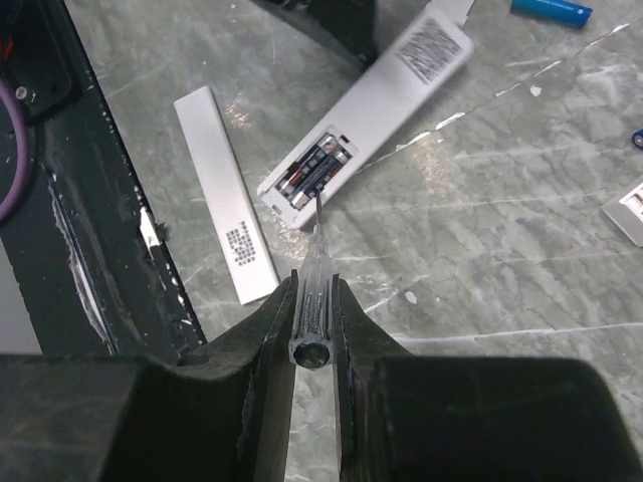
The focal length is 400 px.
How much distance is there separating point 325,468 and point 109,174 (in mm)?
250

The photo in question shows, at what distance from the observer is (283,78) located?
26.5 cm

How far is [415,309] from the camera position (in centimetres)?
23.7

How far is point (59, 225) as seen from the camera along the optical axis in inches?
11.40

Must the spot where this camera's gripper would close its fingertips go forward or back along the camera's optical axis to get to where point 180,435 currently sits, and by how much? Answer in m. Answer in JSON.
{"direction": "back", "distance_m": 0.107}

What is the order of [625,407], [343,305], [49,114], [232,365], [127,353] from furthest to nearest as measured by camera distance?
1. [49,114]
2. [127,353]
3. [625,407]
4. [343,305]
5. [232,365]

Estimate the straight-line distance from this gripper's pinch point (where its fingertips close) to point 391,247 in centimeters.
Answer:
10.4

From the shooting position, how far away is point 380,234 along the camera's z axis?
0.801 ft

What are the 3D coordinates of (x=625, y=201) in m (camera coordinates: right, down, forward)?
(0.150, -0.019, 0.198)

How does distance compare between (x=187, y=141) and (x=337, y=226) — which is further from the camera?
(x=187, y=141)

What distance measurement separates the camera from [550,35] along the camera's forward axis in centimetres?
23.1

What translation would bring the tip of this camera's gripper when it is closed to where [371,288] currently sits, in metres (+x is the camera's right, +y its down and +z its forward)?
(0.031, 0.012, 0.094)

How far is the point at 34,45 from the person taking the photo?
0.300 meters

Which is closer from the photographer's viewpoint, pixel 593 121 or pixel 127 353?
pixel 593 121

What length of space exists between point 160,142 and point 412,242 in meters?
0.190

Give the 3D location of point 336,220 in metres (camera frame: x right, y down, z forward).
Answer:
(0.005, -0.012, 0.251)

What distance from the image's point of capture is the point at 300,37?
26.4 cm

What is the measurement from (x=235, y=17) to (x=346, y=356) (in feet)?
0.904

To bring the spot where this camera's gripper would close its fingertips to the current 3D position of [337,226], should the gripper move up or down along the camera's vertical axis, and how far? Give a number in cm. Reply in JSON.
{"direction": "up", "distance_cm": 2.6}

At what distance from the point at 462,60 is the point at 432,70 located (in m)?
0.030

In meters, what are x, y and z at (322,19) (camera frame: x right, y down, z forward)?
(-0.003, -0.105, 0.189)

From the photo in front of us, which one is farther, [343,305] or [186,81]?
[186,81]

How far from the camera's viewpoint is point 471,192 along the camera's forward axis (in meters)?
0.235

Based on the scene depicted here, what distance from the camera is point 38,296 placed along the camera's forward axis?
11.37 inches

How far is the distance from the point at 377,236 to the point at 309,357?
0.464 feet

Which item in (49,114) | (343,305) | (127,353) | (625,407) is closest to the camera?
(343,305)

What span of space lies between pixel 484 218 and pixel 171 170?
0.693ft
